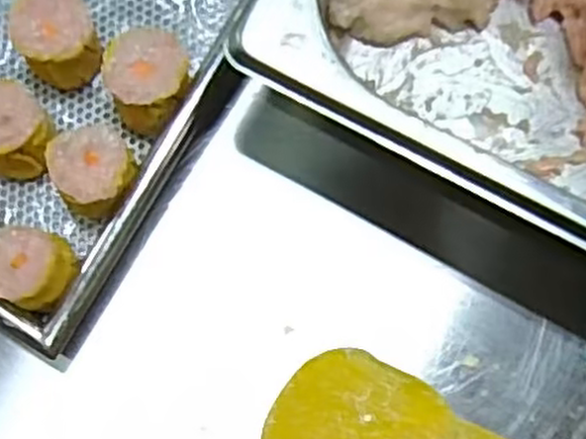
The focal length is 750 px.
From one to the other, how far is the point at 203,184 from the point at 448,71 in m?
0.25

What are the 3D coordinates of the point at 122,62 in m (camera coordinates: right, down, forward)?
(-0.073, -0.065, 0.316)

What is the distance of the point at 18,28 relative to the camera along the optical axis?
31.9cm

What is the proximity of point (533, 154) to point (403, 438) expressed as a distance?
0.14 meters

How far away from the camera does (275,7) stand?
0.959 ft

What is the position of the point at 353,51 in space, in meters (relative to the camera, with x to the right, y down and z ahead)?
(0.024, -0.074, 0.364)

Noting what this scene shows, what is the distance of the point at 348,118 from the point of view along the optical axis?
0.949 ft

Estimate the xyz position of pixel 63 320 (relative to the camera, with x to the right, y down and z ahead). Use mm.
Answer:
(-97, 42, 303)

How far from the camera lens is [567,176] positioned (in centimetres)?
35.6

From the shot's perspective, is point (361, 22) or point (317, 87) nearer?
point (317, 87)

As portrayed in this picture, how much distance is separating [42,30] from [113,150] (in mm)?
64

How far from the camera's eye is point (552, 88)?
14.42 inches

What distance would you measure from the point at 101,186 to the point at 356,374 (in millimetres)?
135

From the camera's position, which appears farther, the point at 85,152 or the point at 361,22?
the point at 361,22

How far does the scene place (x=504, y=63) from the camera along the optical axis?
367mm

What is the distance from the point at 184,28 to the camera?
35.7cm

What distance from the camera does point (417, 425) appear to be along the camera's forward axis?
0.33 meters

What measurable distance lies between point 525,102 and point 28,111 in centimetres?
21.7

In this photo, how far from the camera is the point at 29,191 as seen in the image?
33.7cm

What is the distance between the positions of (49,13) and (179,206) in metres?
0.27
